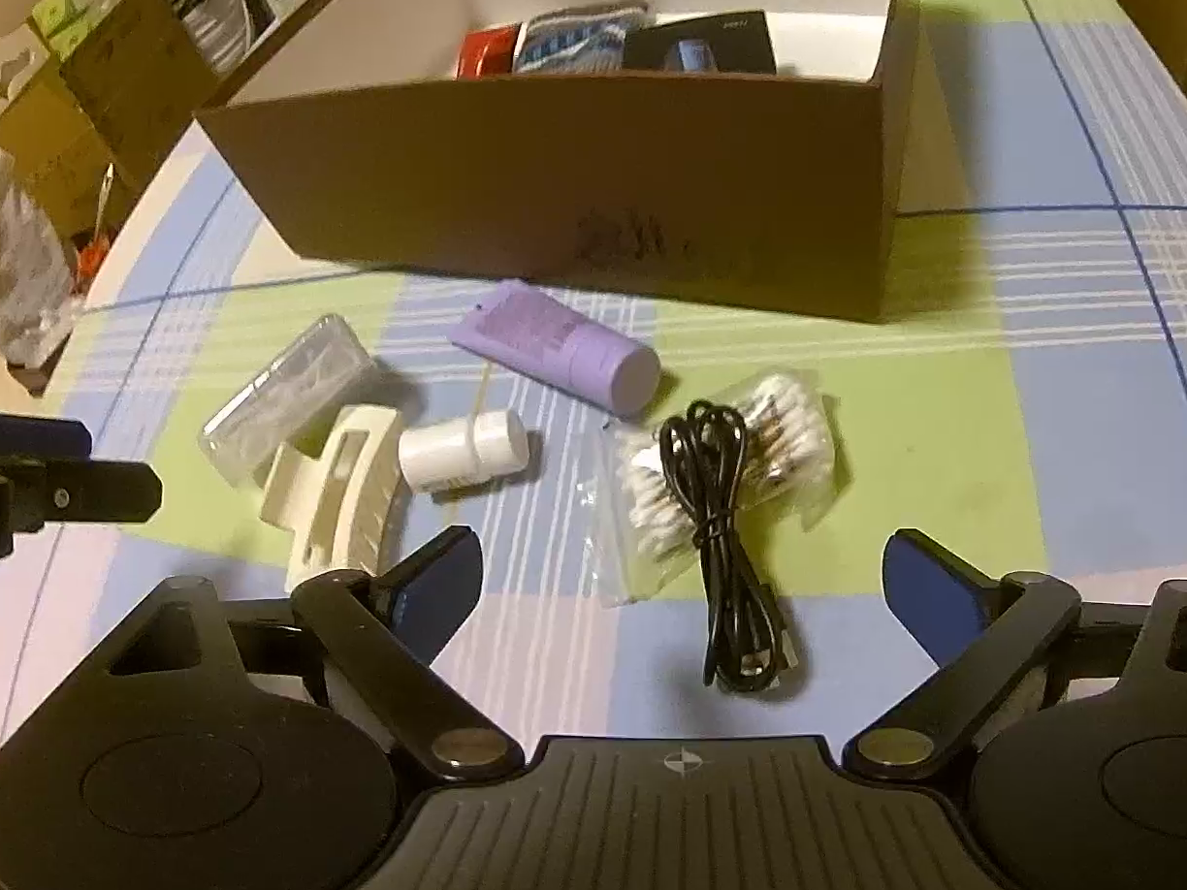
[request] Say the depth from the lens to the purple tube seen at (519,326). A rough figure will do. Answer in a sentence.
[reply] Measured from the camera, the purple tube seen at (519,326) is 12 in away.
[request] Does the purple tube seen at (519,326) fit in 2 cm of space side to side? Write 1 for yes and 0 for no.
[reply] 0
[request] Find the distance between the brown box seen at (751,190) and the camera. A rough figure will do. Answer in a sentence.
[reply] The brown box seen at (751,190) lies at roughly 10 in from the camera.
